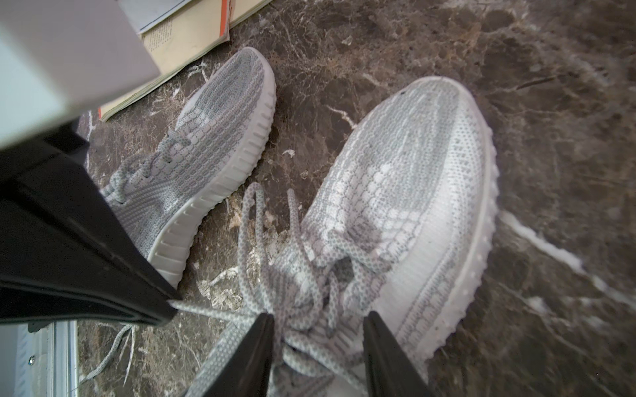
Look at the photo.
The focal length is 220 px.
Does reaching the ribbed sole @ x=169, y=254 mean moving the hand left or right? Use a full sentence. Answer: For alignment with the ribbed sole @ x=169, y=254, the direction of travel is left.
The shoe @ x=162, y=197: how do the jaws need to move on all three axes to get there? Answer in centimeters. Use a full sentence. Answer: The TCP reaches the shoe @ x=162, y=197 after a tool-frame translation of 12.3 cm left, 1.0 cm up and 9.4 cm forward.
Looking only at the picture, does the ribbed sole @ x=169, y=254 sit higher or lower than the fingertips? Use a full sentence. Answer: In the picture, the ribbed sole @ x=169, y=254 appears higher than the fingertips.
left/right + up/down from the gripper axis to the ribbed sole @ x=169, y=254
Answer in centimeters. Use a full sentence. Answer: It's 12.3 cm left and 3.3 cm down in the gripper's frame.
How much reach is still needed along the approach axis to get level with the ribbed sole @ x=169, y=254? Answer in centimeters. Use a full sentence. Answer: The along-axis distance from the fingertips to the ribbed sole @ x=169, y=254 works out to 8.2 cm.
